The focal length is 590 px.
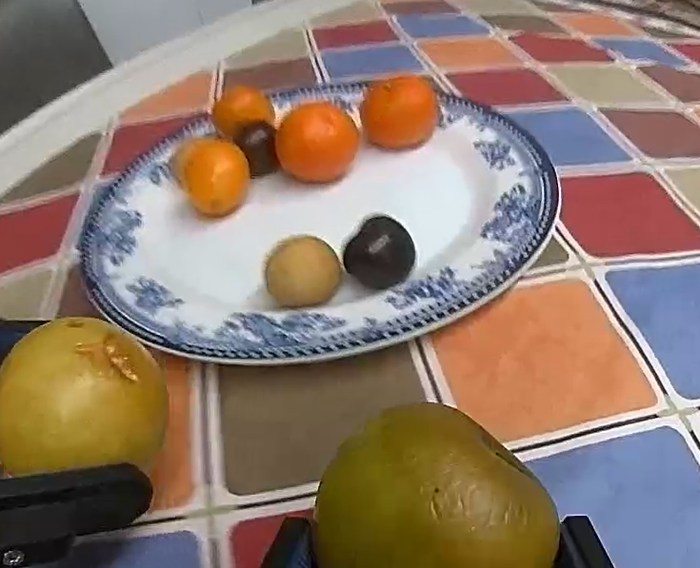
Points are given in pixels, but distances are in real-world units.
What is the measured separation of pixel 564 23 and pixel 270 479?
495mm

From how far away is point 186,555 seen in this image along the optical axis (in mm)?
151

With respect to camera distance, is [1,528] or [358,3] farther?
[358,3]

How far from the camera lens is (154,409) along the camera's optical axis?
0.444 ft

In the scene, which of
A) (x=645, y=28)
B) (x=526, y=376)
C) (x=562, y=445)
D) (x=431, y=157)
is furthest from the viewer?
(x=645, y=28)

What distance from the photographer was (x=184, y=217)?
0.274 metres

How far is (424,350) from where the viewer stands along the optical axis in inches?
7.85

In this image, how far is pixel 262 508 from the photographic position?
0.527ft

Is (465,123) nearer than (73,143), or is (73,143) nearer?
(465,123)

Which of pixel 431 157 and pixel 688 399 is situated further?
pixel 431 157

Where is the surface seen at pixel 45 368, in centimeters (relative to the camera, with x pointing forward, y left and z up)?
(12.0, 7.0, -1.6)

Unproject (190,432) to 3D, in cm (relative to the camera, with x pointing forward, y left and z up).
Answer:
(18.5, 5.4, -4.7)

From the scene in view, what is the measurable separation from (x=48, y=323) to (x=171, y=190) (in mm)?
169

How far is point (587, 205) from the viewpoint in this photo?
257 millimetres

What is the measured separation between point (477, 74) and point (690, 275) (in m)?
0.229

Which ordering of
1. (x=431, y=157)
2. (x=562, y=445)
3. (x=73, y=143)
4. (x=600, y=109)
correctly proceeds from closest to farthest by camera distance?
(x=562, y=445) < (x=431, y=157) < (x=600, y=109) < (x=73, y=143)

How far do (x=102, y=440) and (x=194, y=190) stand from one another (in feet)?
0.531

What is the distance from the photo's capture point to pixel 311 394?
7.49 inches

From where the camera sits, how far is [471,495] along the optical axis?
9.0cm

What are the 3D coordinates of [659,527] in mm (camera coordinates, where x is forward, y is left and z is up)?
(139, -87, -68)

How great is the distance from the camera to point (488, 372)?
0.189 metres

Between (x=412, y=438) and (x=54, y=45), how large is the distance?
878 mm

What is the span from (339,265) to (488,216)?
7.1 cm
